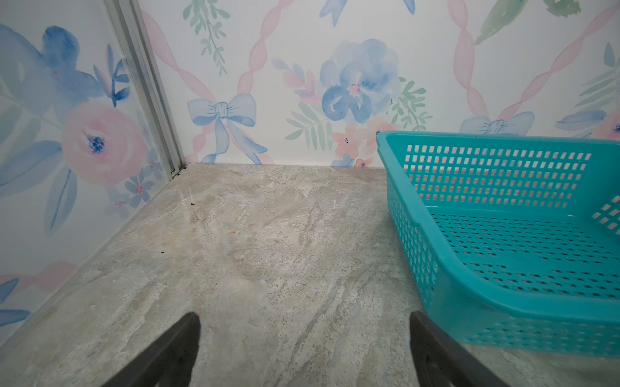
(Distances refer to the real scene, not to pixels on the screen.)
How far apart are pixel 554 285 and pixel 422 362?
270 millimetres

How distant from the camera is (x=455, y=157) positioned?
1.026ft

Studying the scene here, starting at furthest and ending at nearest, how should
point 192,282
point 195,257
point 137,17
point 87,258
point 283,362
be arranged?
1. point 137,17
2. point 87,258
3. point 195,257
4. point 192,282
5. point 283,362

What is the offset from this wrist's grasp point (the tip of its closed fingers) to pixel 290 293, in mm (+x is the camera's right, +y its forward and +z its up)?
(-16, 131, -44)

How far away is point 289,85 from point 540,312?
0.430m

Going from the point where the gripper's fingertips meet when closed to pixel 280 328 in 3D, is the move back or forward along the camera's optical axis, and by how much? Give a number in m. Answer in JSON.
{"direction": "forward", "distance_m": 0.104}

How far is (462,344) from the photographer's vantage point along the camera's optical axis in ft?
0.615

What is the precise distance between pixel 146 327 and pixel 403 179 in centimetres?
27.0

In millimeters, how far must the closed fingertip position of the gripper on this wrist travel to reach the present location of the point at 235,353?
127

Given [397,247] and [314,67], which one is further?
[314,67]

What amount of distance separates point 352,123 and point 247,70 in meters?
0.226

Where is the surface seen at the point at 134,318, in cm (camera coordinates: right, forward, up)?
(-16.1, 20.4, -10.7)

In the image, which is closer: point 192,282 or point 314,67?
point 192,282

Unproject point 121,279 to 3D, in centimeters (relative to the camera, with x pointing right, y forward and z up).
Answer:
(-20.2, 23.8, -8.4)

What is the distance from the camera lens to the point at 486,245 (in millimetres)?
277

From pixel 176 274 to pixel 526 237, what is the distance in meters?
0.447

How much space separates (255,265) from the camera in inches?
9.99

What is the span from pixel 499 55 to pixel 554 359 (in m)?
0.442

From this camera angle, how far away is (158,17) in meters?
0.373

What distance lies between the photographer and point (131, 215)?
1.272 ft

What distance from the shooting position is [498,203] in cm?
33.0

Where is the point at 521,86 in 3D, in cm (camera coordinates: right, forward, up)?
(41.0, 41.1, 19.7)

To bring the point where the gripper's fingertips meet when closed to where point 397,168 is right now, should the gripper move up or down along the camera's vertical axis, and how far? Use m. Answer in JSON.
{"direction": "up", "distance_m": 0.078}

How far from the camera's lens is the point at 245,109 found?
17.43 inches

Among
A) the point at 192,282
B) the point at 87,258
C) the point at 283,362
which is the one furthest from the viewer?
the point at 87,258

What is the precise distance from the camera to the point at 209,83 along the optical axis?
42.0cm
